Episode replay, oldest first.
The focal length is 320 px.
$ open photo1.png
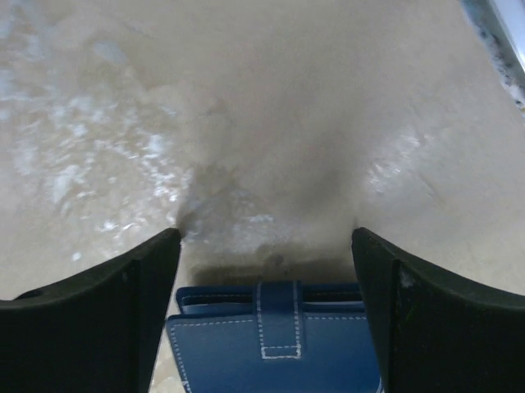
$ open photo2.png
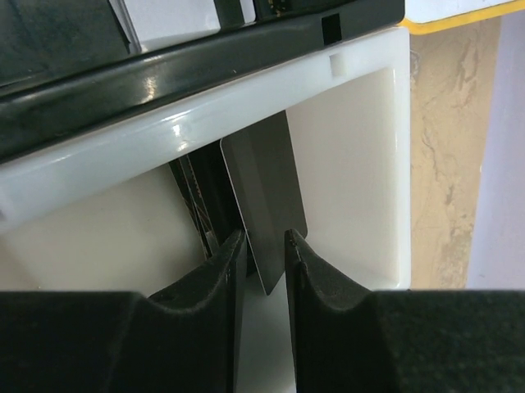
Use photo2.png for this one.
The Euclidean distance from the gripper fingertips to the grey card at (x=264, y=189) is 2cm.
